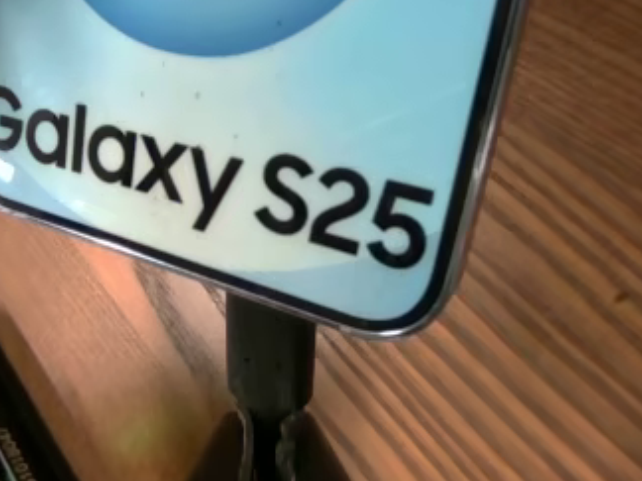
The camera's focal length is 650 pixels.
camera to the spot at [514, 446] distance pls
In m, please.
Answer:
0.172 m
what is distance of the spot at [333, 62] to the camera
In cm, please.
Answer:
6.5 cm
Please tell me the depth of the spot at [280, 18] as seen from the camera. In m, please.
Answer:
0.066 m
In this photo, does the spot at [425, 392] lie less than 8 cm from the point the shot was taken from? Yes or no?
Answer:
no
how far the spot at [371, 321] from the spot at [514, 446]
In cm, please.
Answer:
12.1 cm
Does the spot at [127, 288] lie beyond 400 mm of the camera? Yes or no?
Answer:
no
